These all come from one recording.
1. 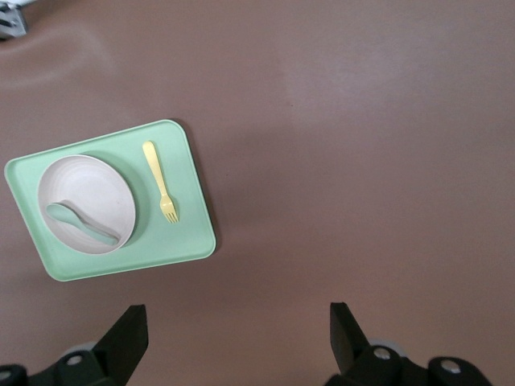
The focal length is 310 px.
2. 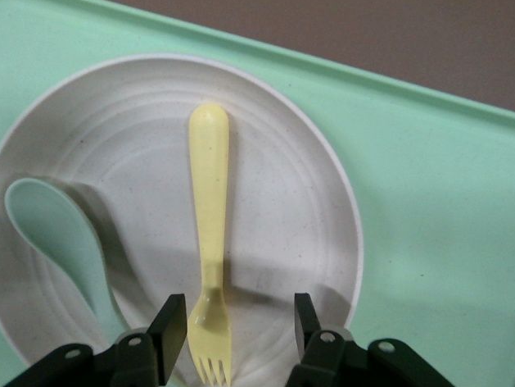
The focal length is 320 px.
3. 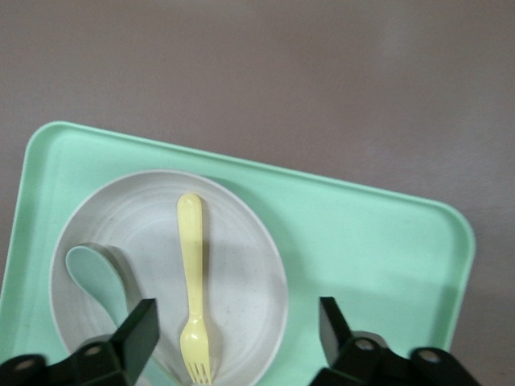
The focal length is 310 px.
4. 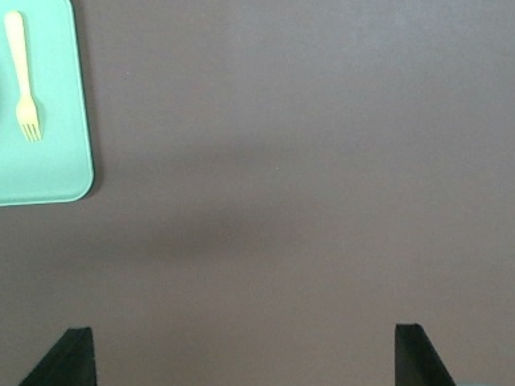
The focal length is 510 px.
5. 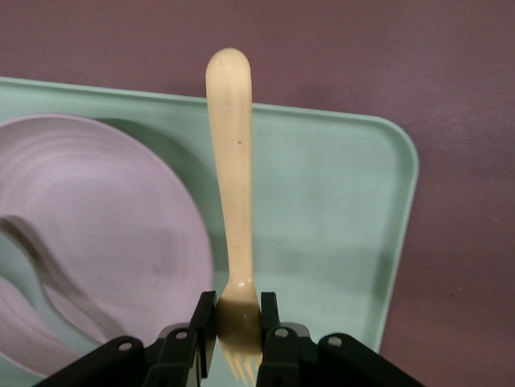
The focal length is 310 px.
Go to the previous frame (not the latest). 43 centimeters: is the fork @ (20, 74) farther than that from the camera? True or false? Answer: true
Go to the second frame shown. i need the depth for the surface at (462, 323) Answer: 18.1 centimeters
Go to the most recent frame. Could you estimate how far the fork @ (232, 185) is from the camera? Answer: 13.8 centimeters
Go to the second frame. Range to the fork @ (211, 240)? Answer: 17.2 centimeters
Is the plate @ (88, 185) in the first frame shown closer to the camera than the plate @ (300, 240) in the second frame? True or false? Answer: false
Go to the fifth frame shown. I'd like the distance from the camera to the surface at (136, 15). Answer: 20.3 centimeters
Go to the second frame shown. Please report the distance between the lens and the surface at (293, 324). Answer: 18.3 centimeters
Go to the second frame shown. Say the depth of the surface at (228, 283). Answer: 18.4 centimeters
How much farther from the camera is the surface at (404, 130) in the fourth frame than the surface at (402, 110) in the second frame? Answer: 43.0 centimeters
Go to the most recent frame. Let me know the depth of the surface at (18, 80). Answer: 20.9 centimeters
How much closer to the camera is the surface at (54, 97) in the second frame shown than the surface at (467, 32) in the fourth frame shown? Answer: 41.3 centimeters
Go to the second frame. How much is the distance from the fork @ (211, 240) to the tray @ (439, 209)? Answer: 12.8 centimeters
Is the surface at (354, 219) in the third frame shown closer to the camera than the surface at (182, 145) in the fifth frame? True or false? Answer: false
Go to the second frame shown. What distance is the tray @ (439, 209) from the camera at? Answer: 17.5 centimeters
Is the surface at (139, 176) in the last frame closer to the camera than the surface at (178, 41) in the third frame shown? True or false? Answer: true
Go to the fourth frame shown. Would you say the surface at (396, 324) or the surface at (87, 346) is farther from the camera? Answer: the surface at (396, 324)
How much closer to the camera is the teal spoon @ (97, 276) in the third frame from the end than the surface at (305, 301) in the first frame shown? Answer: 34.5 centimeters
